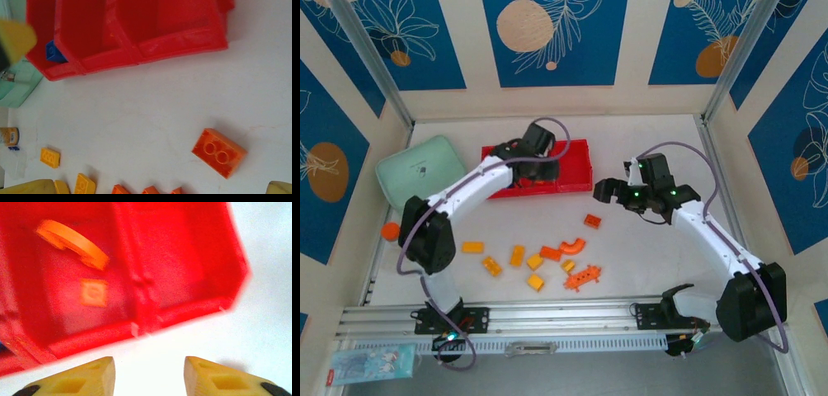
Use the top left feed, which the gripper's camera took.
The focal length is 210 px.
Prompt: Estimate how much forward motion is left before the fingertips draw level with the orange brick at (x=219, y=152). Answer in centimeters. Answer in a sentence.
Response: Along where the gripper points, the separation between its tips and the orange brick at (x=219, y=152) is 11.0 cm.

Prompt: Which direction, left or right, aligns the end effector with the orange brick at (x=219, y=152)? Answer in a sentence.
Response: With the gripper as reference, the orange brick at (x=219, y=152) sits to the right.

